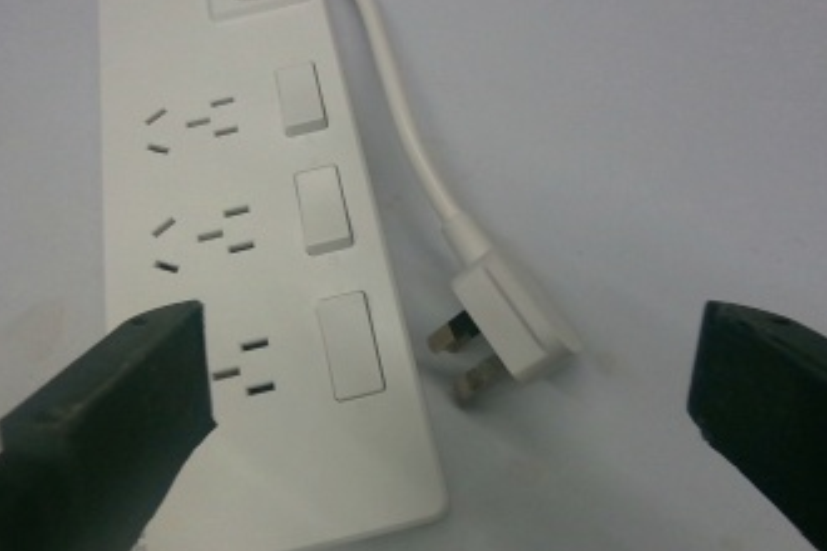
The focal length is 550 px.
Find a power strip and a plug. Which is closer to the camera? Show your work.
Power strip: pixel (241, 221), depth ≈ 16.8 cm
Plug: pixel (514, 316), depth ≈ 14.1 cm
Compare the depths: 14.1 < 16.8
Closer: plug
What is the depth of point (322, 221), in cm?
16.4
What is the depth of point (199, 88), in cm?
18.8
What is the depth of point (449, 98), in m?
0.210
